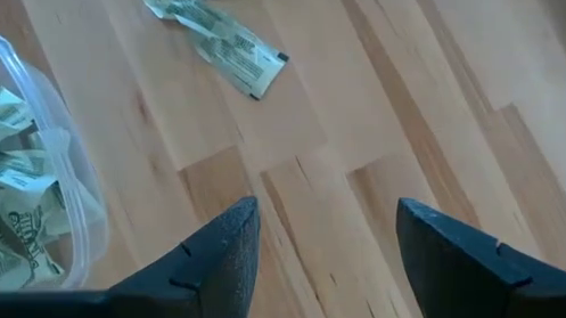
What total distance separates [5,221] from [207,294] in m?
0.20

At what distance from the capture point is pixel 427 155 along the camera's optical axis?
0.22 m

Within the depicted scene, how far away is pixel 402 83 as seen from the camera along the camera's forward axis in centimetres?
22.3

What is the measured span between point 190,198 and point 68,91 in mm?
99

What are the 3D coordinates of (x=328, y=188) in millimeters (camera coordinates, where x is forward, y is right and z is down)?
(221, 28, 18)

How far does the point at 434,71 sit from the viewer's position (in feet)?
0.73

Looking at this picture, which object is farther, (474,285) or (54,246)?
(54,246)

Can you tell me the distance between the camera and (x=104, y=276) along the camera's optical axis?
222mm

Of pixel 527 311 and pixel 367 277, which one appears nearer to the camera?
pixel 527 311

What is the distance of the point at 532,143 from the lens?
8.64 inches

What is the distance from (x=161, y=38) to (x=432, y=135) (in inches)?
6.93

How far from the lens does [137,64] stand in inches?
8.93

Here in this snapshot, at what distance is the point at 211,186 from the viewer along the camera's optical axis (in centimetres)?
22.3

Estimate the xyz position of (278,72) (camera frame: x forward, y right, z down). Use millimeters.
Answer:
(224, -2, -53)

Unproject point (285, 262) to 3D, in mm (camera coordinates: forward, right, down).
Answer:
(220, 2, 61)

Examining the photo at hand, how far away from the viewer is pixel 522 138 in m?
0.22

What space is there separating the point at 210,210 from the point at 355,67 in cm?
12.3

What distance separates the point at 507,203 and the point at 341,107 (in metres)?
0.12

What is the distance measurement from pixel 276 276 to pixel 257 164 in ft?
0.22

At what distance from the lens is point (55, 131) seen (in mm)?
215

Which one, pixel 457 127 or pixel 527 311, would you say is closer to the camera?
pixel 527 311
